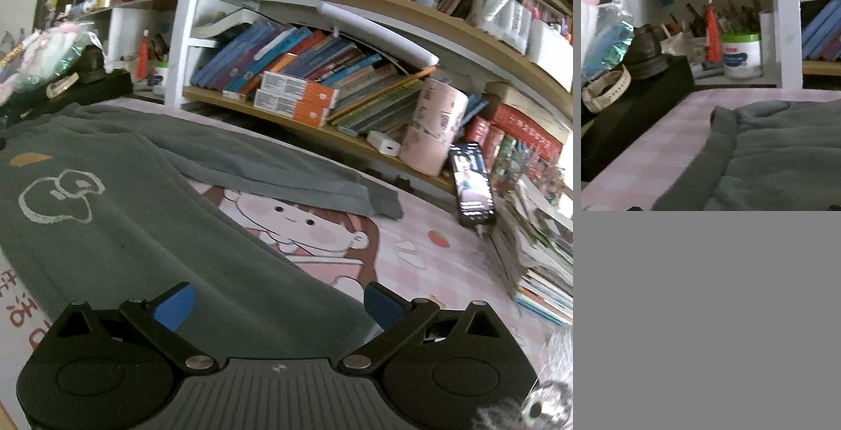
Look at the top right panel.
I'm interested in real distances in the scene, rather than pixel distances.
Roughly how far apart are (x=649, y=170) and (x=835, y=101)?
27.4cm

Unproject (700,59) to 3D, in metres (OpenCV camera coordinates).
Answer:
(-0.028, -0.114, 0.680)

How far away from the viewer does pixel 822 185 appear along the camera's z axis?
197 millimetres

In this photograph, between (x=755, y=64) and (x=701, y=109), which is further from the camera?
(x=755, y=64)

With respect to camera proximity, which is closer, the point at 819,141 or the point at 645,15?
the point at 819,141

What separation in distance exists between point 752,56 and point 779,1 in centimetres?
14.7

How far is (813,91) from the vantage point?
482 millimetres

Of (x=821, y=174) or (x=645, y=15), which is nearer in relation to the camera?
(x=821, y=174)

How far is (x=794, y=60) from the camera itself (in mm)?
495

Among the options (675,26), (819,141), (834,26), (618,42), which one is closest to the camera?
(819,141)

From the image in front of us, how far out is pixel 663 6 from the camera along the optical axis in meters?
0.84

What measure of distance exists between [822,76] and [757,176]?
386mm

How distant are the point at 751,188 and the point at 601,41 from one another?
1.090 feet

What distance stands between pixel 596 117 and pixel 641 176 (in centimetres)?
18.7

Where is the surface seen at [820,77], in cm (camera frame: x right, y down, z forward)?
(22.2, -6.2, 53.4)

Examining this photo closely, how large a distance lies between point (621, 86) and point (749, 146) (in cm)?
25.7

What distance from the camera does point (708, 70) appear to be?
65.0 cm

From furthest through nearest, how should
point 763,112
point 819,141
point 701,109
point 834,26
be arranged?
1. point 834,26
2. point 701,109
3. point 763,112
4. point 819,141

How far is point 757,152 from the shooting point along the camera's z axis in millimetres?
244

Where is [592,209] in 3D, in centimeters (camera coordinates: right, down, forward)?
(-11.4, 9.3, 22.7)

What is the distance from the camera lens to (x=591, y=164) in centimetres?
31.7

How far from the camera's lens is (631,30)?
1.362 feet

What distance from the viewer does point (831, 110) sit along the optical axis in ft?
1.15
